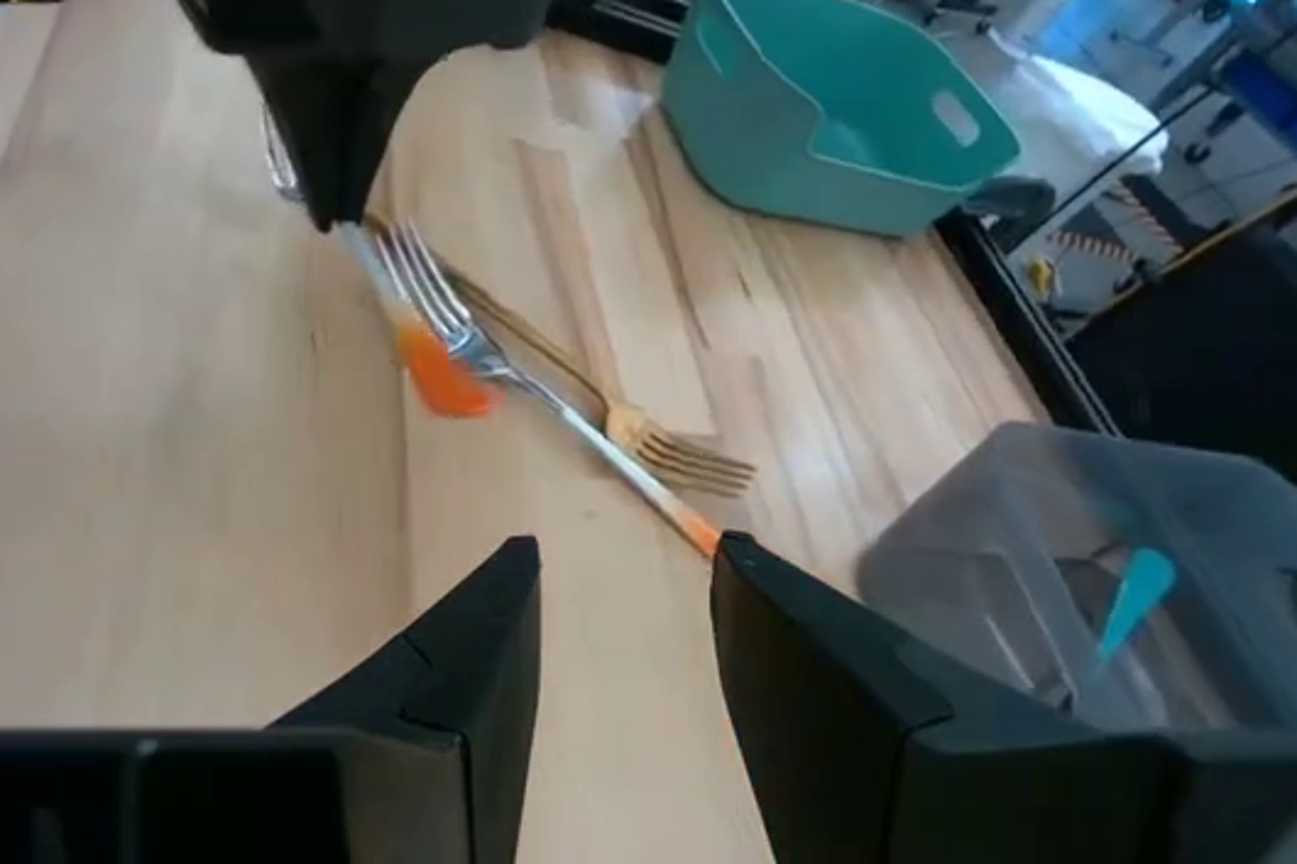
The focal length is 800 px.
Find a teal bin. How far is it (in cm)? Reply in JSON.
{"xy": [840, 128], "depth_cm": 56.5}
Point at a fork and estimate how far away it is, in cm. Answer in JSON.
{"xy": [475, 351], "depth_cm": 30.7}
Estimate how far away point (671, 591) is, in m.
0.28
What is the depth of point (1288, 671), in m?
0.34
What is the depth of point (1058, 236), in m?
2.93
